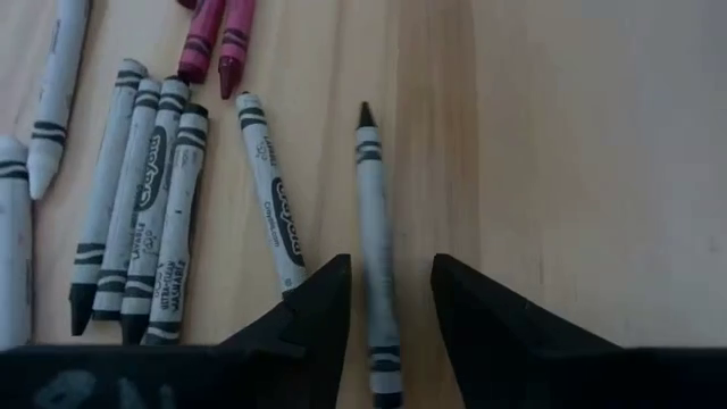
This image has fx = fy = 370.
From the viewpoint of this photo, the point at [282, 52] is 13.2 cm away.
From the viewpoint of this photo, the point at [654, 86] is 12.4 cm away.
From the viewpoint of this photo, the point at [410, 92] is 12.6 cm away.
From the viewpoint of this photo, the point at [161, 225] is 11.2 cm away.
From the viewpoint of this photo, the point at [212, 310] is 11.0 cm away.
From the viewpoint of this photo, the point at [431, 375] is 10.4 cm away.
